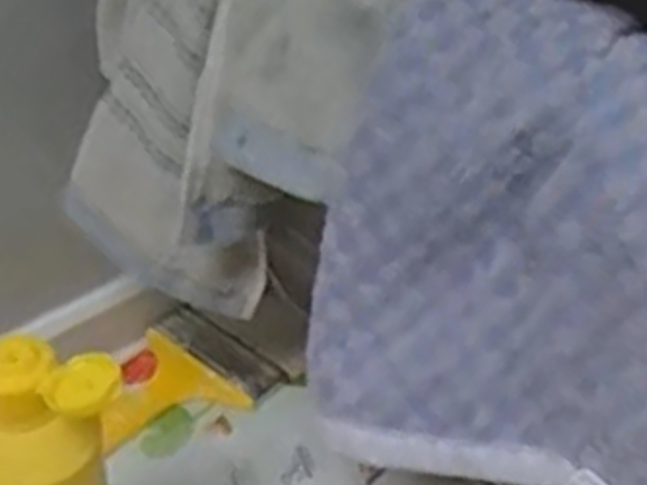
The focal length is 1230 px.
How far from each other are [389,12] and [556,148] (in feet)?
0.267

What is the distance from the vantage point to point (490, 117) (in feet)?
1.296

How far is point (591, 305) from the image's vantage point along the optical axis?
1.292ft

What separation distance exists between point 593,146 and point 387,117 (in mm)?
78

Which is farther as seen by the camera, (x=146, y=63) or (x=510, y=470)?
(x=146, y=63)

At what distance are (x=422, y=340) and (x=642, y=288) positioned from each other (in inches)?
3.68

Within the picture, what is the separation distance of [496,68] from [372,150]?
5.8cm

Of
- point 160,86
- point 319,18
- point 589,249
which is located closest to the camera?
point 589,249

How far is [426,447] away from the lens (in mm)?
446

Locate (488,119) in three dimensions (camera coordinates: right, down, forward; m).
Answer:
(0.053, -0.040, 0.396)

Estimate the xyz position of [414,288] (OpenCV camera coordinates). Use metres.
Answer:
(0.032, 0.016, 0.438)

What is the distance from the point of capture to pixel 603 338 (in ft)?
1.291

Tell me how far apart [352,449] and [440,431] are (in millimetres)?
33

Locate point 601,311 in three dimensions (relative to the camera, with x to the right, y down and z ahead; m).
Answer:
(0.088, 0.022, 0.392)

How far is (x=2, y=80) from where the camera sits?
0.729 meters

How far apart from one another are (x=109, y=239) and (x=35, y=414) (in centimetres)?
17.8

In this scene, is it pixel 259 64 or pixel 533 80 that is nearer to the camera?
pixel 533 80

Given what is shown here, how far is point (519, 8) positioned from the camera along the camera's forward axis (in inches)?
15.71

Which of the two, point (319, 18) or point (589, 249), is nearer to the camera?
point (589, 249)

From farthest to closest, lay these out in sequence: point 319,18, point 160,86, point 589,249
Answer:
point 160,86
point 319,18
point 589,249

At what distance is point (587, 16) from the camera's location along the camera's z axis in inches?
15.55

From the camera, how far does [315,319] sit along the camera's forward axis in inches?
18.21

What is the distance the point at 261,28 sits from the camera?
1.516 ft
